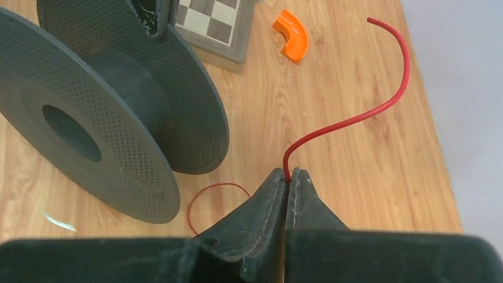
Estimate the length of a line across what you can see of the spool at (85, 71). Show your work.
True size ≈ 18.1 cm
Edges: (21, 17), (203, 172)
Size in the image = √((203 - 21)² + (172 - 17)²) = 239 px
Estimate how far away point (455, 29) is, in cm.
63.3
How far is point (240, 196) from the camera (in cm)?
42.3
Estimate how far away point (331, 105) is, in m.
0.546
